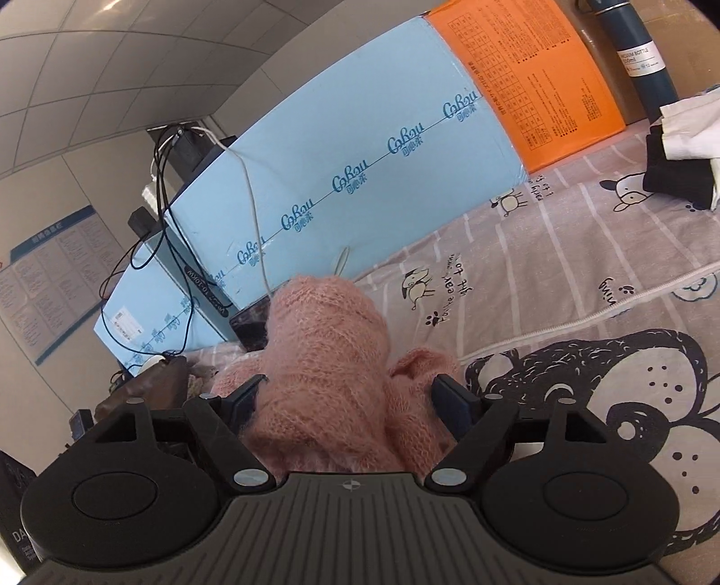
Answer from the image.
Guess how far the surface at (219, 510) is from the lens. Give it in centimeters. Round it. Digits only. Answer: 5
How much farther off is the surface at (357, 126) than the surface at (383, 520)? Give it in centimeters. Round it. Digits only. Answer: 33
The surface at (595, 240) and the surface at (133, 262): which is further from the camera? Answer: surface at (133, 262)
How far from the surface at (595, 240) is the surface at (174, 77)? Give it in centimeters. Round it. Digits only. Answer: 347
